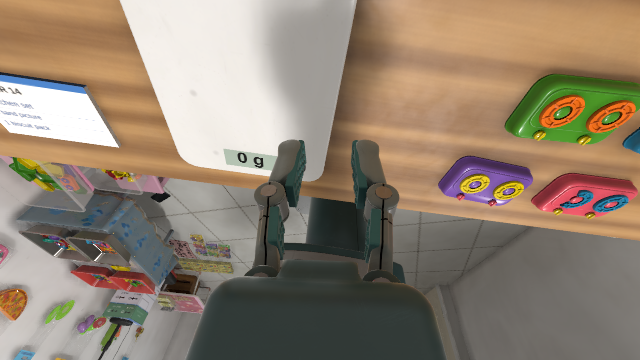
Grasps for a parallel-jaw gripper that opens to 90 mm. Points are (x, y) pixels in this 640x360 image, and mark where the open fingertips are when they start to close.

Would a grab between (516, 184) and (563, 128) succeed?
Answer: No

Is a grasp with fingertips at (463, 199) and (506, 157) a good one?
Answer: Yes

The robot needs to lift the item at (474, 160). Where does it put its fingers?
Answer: [[453, 200], [506, 152]]

